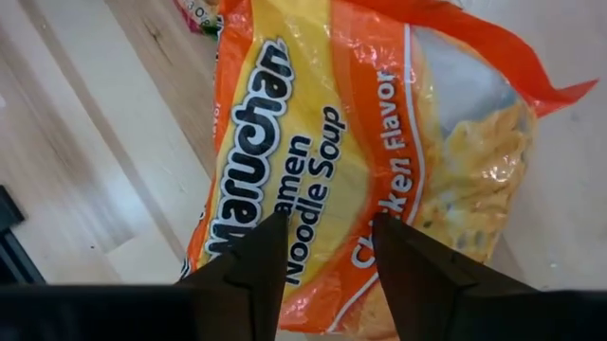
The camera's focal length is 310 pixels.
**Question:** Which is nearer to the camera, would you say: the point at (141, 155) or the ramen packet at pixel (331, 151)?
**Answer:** The ramen packet at pixel (331, 151)

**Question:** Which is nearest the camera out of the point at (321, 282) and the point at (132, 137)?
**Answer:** The point at (321, 282)

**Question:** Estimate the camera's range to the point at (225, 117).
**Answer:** 9.5 centimetres

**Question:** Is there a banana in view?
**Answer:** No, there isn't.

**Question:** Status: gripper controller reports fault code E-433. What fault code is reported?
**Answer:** The reported fault code is E-433.

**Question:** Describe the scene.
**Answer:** An orange and yellow packet of Maruchan chicken flavor ramen lies on a pale, wood-look surface, with the noodles showing through a clear part of the wrapper. Dark gripper fingers reach in from the bottom edge. Part of another colorful item shows at the top, and something black is at the left edge.

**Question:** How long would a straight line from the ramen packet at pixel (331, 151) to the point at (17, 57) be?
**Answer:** 18.3 centimetres

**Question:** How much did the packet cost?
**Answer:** Can't tell from the photo.

